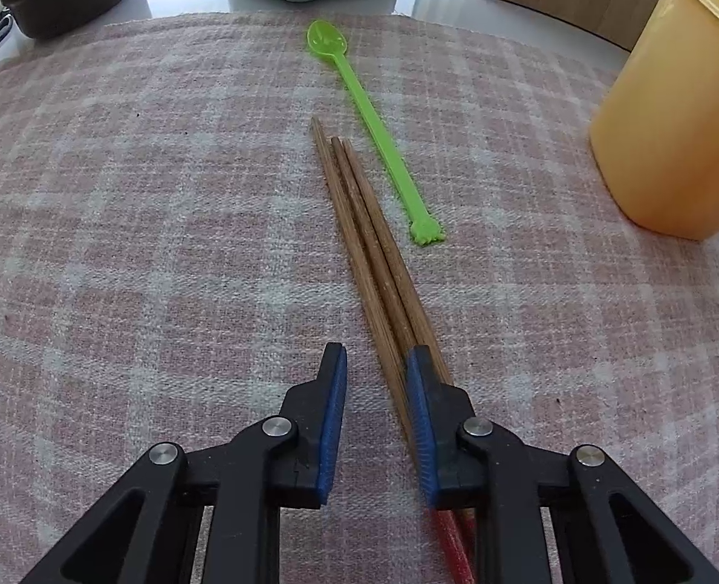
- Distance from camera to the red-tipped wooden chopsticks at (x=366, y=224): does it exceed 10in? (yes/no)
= no
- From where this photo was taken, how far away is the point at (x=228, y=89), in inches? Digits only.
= 7.0
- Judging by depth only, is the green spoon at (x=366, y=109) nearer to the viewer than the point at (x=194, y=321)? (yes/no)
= no
